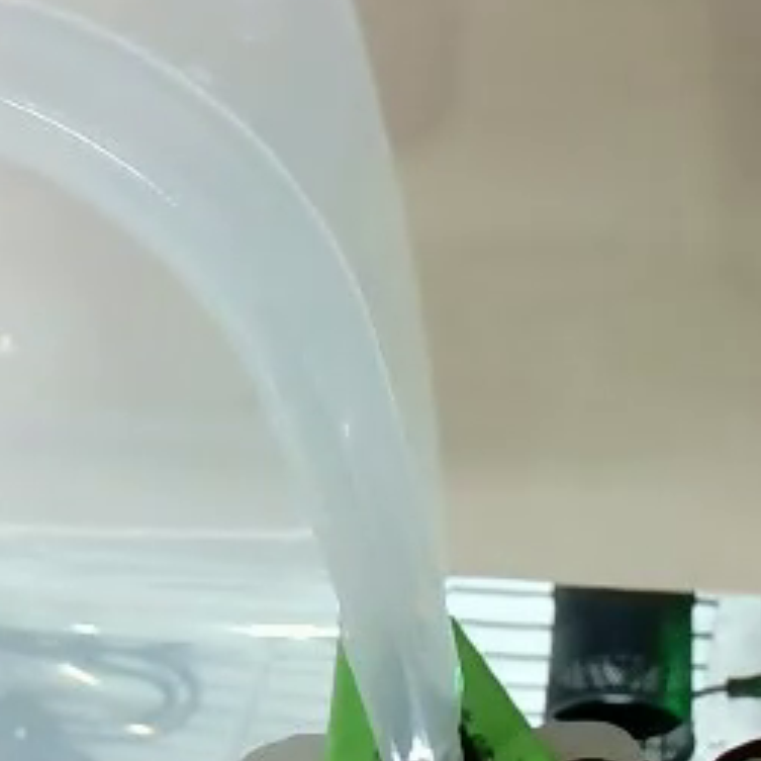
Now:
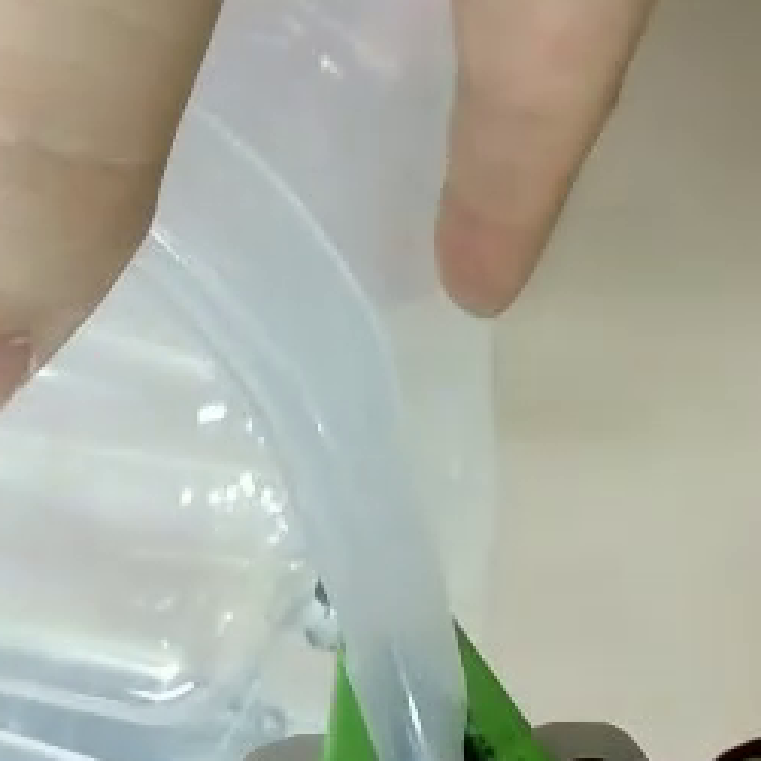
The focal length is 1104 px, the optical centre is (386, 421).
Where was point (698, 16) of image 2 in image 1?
out of view
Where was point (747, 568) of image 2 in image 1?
[676, 196]
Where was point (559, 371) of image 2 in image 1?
out of view
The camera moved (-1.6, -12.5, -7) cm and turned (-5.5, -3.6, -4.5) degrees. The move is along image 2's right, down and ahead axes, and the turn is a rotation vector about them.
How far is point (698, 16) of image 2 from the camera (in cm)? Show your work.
Match in image 1: out of view, so can't triangulate
Estimated depth ≈ 21.6 cm
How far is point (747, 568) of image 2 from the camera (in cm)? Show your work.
Match in image 1: (676, 196)
Lens distortion: too large to triangulate
Estimated depth ≈ 33.6 cm
